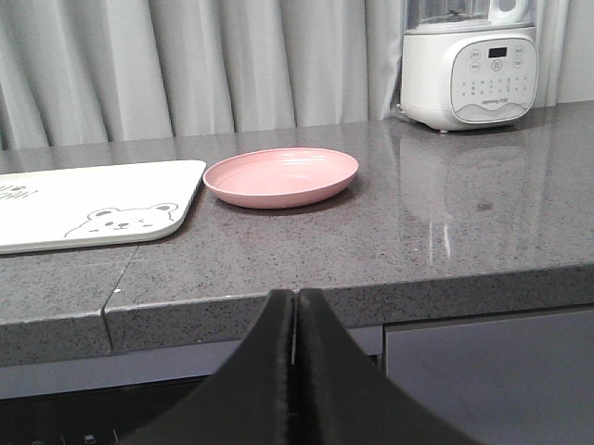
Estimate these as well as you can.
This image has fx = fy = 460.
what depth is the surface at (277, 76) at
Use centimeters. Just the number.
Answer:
93.3
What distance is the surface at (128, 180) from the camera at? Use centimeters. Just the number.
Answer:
66.2
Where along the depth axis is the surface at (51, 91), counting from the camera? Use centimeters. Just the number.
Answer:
92.9
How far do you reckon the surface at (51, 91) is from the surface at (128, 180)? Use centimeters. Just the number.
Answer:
41.7
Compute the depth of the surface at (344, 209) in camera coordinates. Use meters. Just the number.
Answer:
0.522
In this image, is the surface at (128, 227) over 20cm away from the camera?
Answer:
Yes
